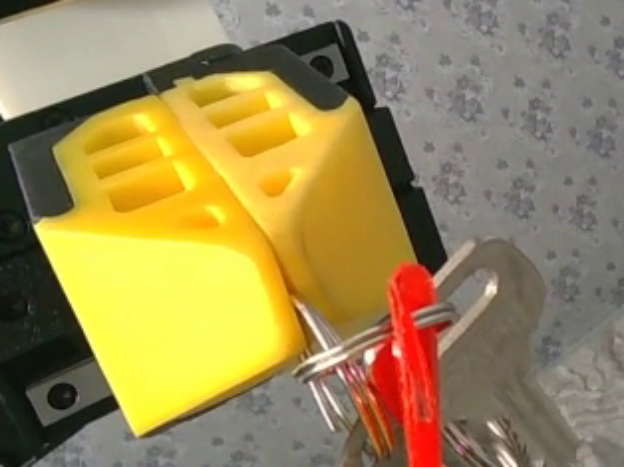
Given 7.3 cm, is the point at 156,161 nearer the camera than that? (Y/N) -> N
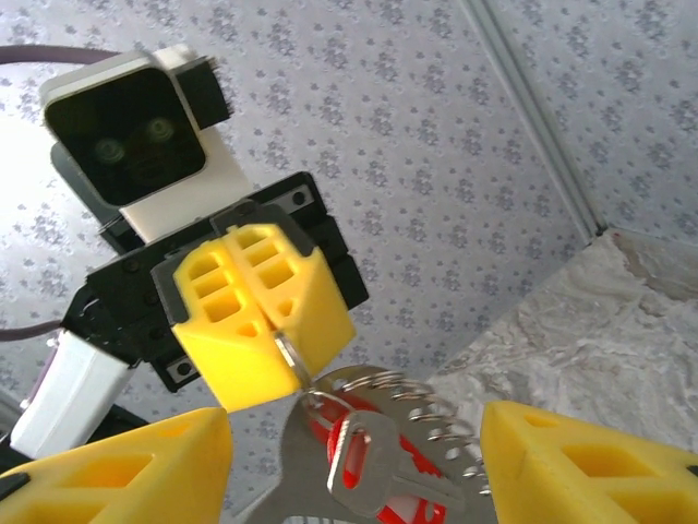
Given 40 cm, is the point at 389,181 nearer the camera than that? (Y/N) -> N
